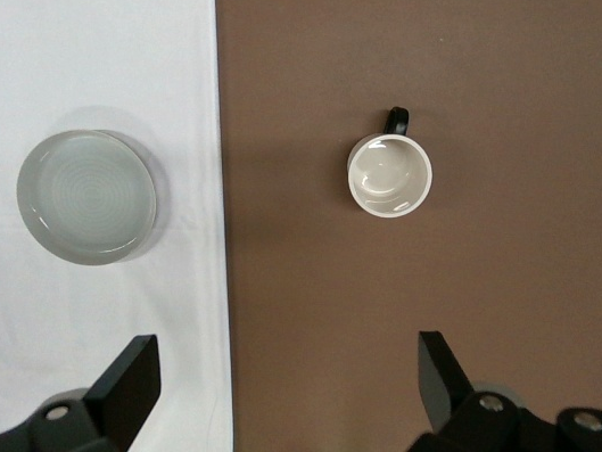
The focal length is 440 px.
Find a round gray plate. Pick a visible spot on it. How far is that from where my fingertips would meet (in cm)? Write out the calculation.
Where the fingertips would meet: at (289, 340), depth ≈ 16.4 cm
Round gray plate: at (85, 195), depth ≈ 57.6 cm
Ahead = object depth - fingertip depth = 57.6 - 16.4 = 41.2 cm
Right of the fingertips ≈ -29.5 cm
Down from the fingertips ≈ -4.0 cm
Straight-line distance = sqrt(ahead^2 + right^2 + down^2) = sqrt(41.2^2 + (-29.5)^2 + (-4.0)^2) = 50.8 cm
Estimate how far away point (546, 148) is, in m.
0.56
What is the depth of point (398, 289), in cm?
60.1
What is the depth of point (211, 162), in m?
0.57
